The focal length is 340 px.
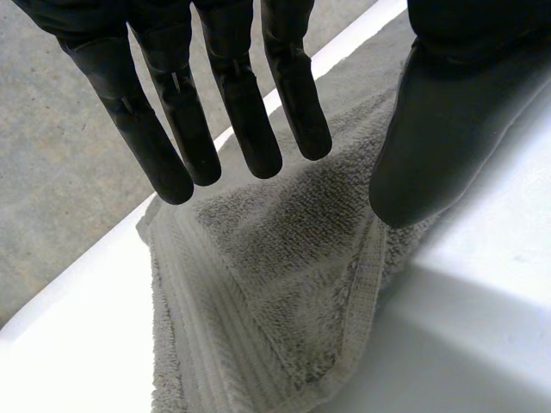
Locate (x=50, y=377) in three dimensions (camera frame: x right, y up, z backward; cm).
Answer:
(-20.9, -15.6, -31.0)

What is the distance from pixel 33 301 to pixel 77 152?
0.244 m

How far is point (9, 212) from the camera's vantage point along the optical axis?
514mm

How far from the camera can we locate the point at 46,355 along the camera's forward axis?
0.347 metres

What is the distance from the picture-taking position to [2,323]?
1.742 ft

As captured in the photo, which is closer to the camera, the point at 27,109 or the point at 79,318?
the point at 79,318

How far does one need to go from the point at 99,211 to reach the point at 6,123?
0.180 metres

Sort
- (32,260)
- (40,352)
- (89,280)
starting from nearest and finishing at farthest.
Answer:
1. (40,352)
2. (89,280)
3. (32,260)

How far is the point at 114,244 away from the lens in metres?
0.501

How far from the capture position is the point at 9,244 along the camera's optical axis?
521 millimetres

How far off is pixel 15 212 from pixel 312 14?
25.81 inches

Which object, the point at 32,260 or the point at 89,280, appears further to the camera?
the point at 32,260

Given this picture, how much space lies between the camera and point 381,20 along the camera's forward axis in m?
0.606

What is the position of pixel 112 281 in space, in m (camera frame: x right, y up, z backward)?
(-0.192, -0.085, -0.394)

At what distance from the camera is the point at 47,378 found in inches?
12.23

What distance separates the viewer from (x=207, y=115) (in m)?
0.631

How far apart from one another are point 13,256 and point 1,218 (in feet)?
0.204

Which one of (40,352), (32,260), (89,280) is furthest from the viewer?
(32,260)

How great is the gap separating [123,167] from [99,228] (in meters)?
0.112

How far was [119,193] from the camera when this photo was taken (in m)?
0.581

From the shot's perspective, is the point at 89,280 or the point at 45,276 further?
the point at 45,276

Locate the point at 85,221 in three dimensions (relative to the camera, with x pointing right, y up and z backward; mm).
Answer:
(-320, -21, -564)

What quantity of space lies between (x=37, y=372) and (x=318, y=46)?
715 mm
